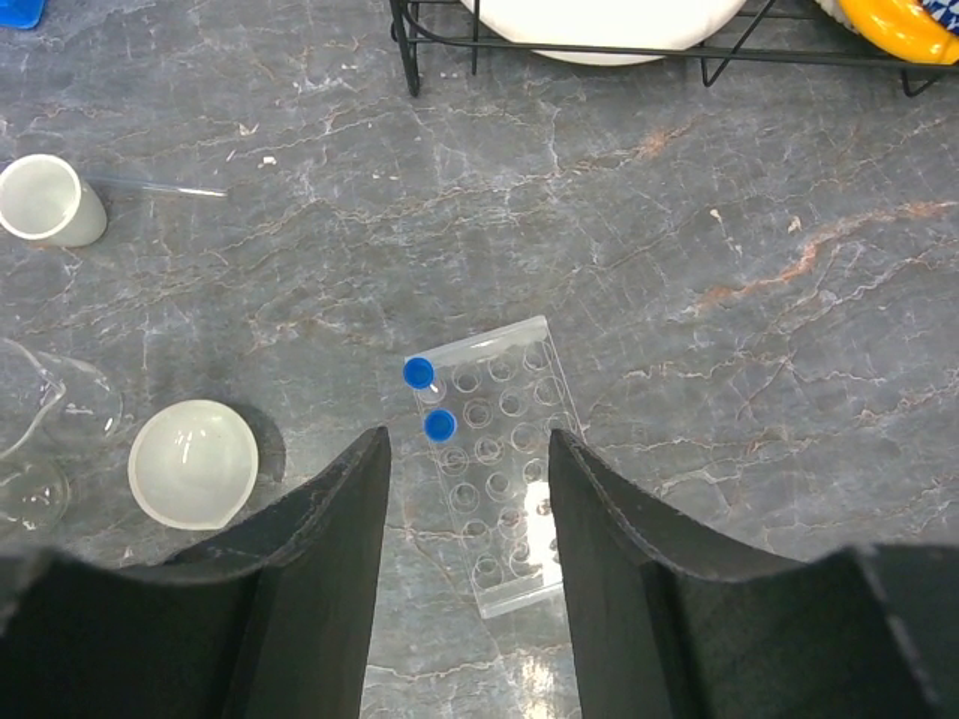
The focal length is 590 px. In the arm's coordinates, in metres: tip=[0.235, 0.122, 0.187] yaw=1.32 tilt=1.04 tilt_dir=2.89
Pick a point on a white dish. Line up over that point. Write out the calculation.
White dish: pixel (192, 463)
Spot straight below the gripper: (474, 455)
Offset right in the image ≈ -0.147 m
Offset up in the image ≈ -0.004 m
Image right, in the arm's axes = (cos(yaw), sin(yaw)) = (cos(1.32), sin(1.32)) = (0.248, 0.969)
Image up, in the arm's axes = (-sin(yaw), cos(yaw)) = (-0.969, 0.248)
Move = offset right * image right + offset up * image up = -0.147 * (0.248, 0.969) + (-0.004) * (-0.969, 0.248) = (-0.033, -0.143) m
Goal = tip + move = (0.235, 0.122) + (-0.033, -0.143) = (0.202, -0.021) m
Length of the move = sqrt((-0.033)^2 + (-0.143)^2) = 0.147 m
Lined up before the move (within 0.02 m)? 0.147 >= 0.02, so no
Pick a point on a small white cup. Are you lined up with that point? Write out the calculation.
Small white cup: pixel (53, 199)
Spot straight below the gripper: (474, 455)
Offset right in the image ≈ -0.227 m
Offset up in the image ≈ 0.138 m
Image right, in the arm's axes = (cos(yaw), sin(yaw)) = (cos(1.32), sin(1.32)) = (0.248, 0.969)
Image up, in the arm's axes = (-sin(yaw), cos(yaw)) = (-0.969, 0.248)
Move = offset right * image right + offset up * image up = -0.227 * (0.248, 0.969) + 0.138 * (-0.969, 0.248) = (-0.190, -0.186) m
Goal = tip + move = (0.235, 0.122) + (-0.190, -0.186) = (0.045, -0.064) m
Length of the move = sqrt((-0.190)^2 + (-0.186)^2) = 0.266 m
Lined up (within 0.02 m)? 0.266 >= 0.02, so no
